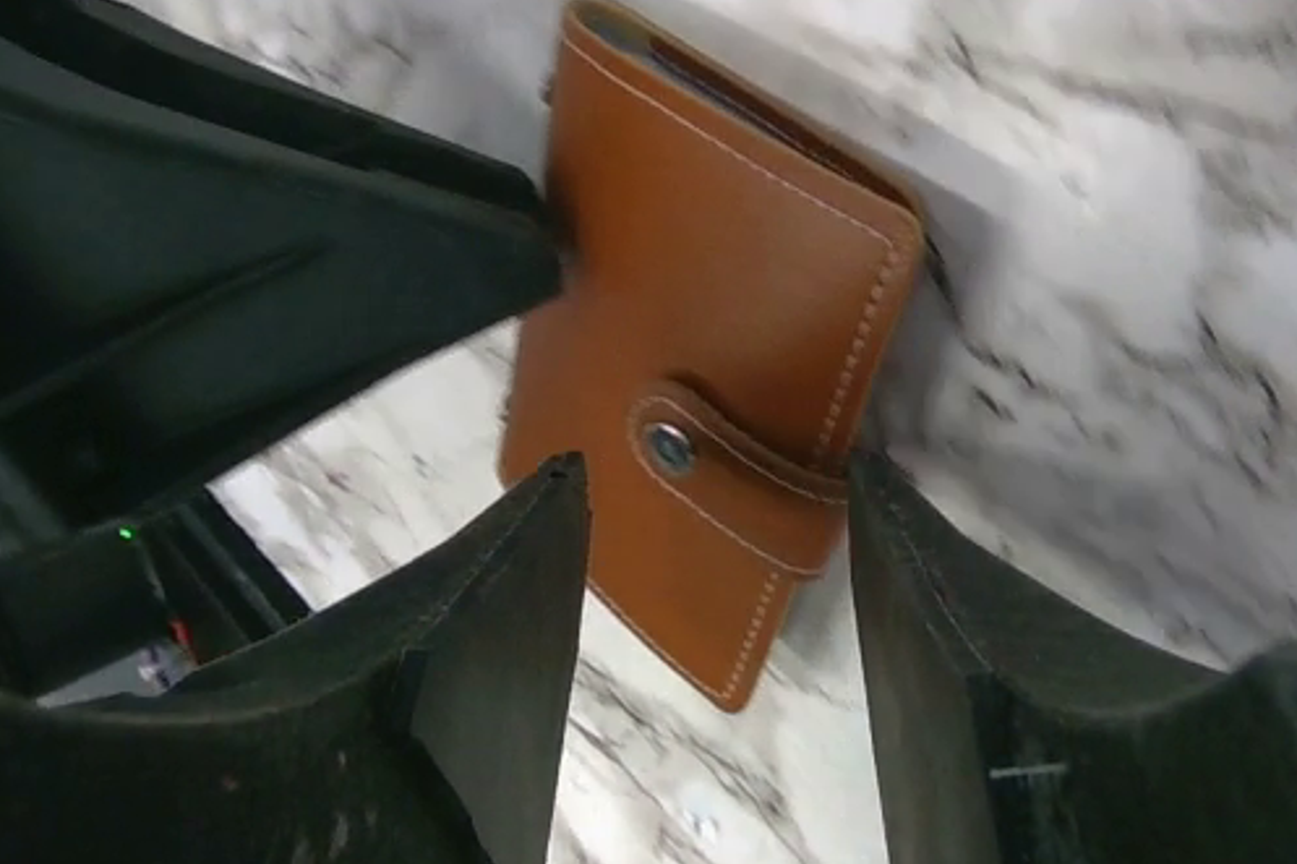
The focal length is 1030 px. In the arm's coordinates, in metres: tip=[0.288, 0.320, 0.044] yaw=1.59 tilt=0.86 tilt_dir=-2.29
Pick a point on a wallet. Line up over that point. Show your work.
Wallet: pixel (703, 356)
Going straight down, the gripper lands at: (761, 454)
Gap right in the image: about -0.013 m
Gap up in the image: about 0.012 m
Image right, in the arm's axes = (cos(yaw), sin(yaw)) = (cos(1.59), sin(1.59)) = (-0.019, 1.000)
Image up, in the arm's axes = (-sin(yaw), cos(yaw)) = (-1.000, -0.019)
Move = gap right * image right + gap up * image up = -0.013 * (-0.019, 1.000) + 0.012 * (-1.000, -0.019) = (-0.012, -0.013) m
Target = tip + move = (0.288, 0.320) + (-0.012, -0.013) = (0.276, 0.307) m
Distance to move = sqrt((-0.012)^2 + (-0.013)^2) = 0.018 m
Lined up before moving (within 0.02 m)? 0.018 < 0.02, so yes
